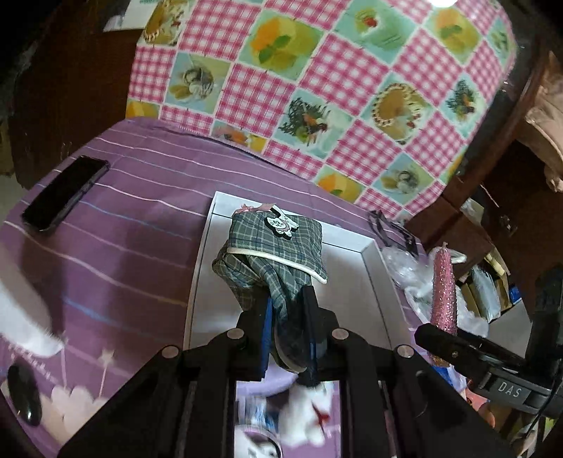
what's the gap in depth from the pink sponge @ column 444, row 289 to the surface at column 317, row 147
That's about 27.3 centimeters.
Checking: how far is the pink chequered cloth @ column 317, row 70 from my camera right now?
Around 28.8 centimeters.
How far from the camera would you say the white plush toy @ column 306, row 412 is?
Approximately 12.1 centimeters.
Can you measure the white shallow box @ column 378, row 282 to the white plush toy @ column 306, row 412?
approx 23.7 centimeters
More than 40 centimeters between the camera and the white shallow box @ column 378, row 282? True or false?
False.
